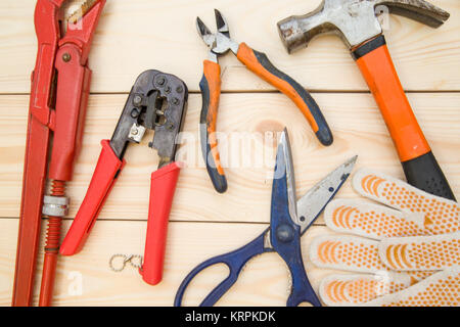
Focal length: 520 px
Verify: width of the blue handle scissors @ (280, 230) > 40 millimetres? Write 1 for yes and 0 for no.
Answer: 1
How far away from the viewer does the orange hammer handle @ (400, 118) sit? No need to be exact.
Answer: 471 millimetres
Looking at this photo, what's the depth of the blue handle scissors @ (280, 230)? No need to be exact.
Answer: 477 millimetres
